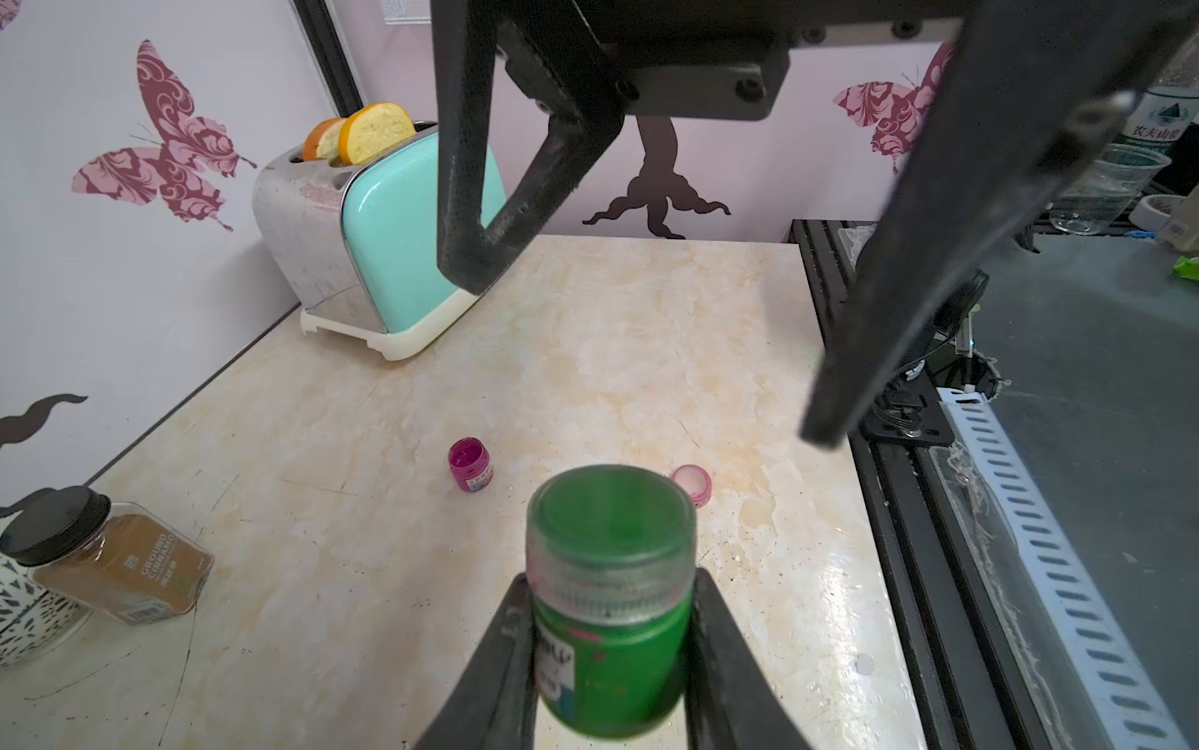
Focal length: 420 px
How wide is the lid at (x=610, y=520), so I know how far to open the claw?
1.2 inches

